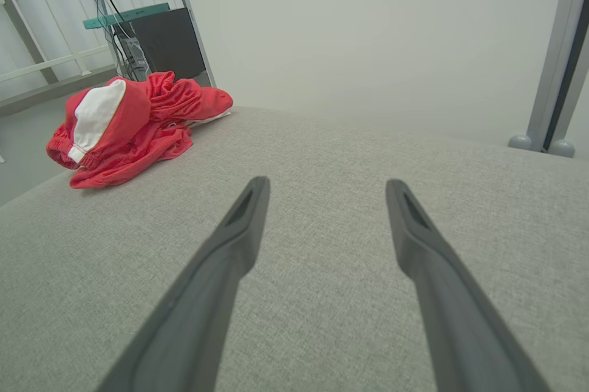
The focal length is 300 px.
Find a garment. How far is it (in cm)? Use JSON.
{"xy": [123, 131], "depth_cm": 34.3}
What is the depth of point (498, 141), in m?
0.598
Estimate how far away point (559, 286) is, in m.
0.176
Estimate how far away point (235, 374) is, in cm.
16.2
